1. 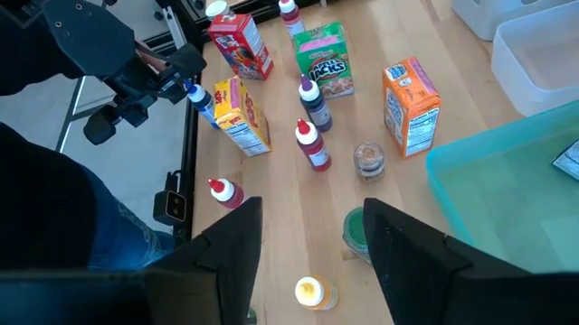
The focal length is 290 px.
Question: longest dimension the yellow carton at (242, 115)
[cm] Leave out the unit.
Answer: 13.5

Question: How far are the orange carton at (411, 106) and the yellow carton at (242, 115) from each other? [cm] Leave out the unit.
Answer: 21.7

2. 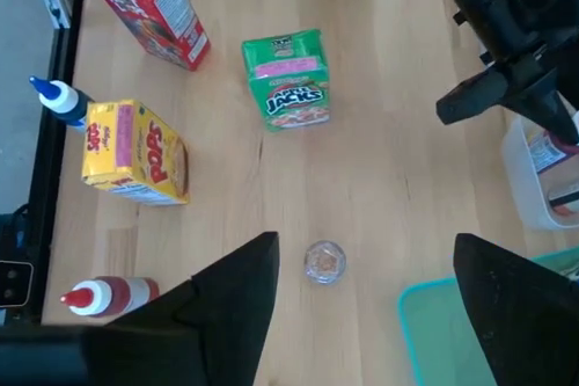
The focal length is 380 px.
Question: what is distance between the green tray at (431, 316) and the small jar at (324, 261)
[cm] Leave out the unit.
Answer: 13.3

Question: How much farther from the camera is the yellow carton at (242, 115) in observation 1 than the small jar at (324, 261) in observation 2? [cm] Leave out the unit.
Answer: 6.1

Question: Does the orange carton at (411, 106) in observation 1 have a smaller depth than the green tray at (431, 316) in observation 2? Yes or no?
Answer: Yes.

